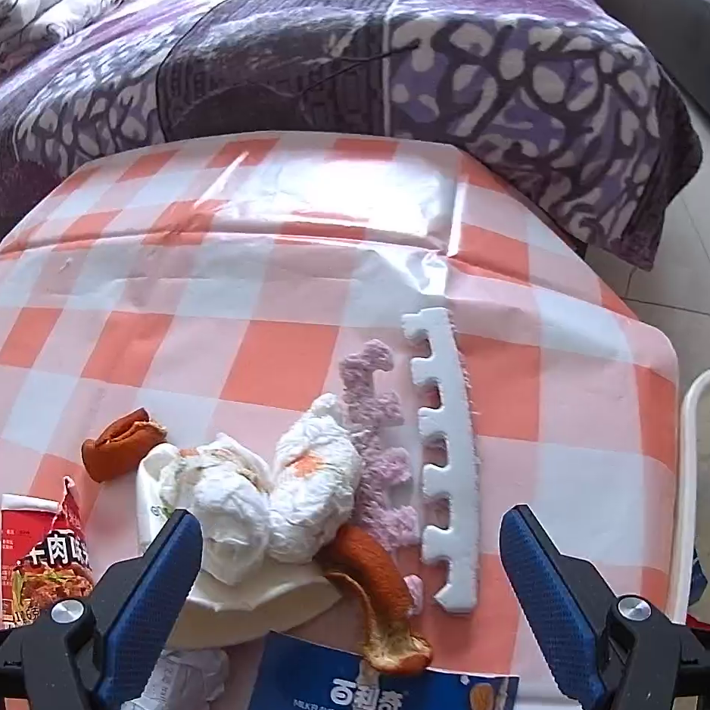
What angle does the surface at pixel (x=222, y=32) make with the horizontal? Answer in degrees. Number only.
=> 6
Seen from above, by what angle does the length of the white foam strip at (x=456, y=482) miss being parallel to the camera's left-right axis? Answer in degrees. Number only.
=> 89
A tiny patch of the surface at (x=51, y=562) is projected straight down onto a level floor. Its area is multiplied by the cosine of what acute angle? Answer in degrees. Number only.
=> 41
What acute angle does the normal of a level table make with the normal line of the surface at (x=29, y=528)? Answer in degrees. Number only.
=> 13
